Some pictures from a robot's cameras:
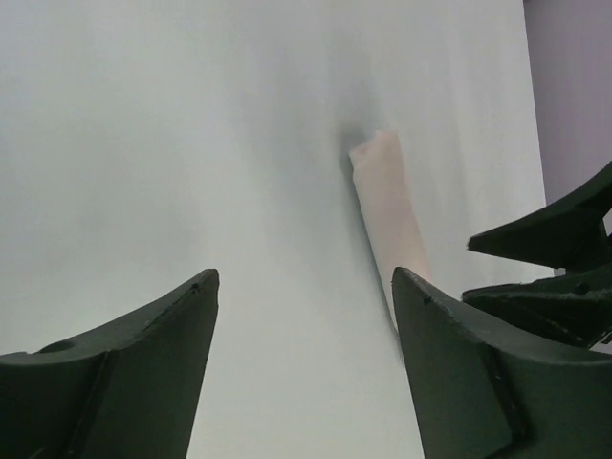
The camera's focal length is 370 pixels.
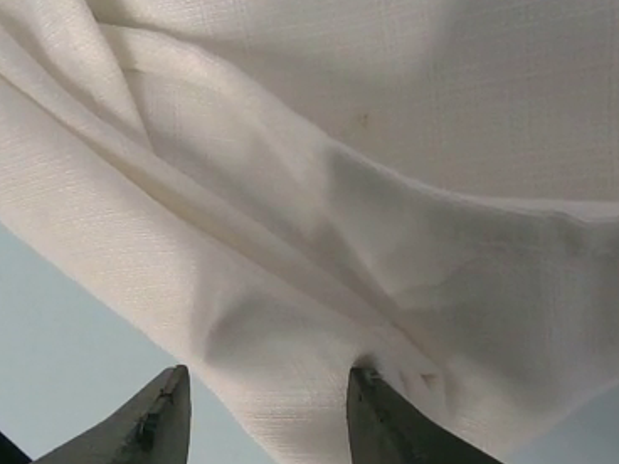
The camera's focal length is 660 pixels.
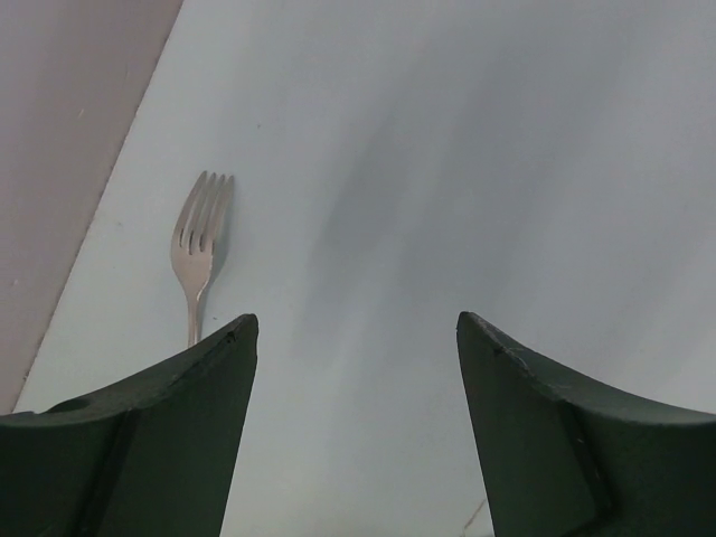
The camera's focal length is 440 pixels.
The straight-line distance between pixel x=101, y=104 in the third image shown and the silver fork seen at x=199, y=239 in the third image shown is 9.6 cm.
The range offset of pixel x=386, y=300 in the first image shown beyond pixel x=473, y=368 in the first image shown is 32.0 cm.
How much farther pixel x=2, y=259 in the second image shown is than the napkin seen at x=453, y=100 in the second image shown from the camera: 10.1 cm.
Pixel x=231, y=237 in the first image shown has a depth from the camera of 29.7 cm.
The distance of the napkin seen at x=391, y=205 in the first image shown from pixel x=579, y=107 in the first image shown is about 55.2 cm.
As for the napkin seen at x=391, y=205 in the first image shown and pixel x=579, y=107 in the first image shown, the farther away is pixel x=579, y=107 in the first image shown.
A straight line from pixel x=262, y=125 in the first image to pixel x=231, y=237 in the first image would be 9.9 cm long.
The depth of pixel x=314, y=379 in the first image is 33.0 cm.
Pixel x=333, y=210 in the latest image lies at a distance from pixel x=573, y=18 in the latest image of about 11.9 cm.
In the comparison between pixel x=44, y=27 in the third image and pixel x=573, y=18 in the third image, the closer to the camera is pixel x=573, y=18 in the third image.
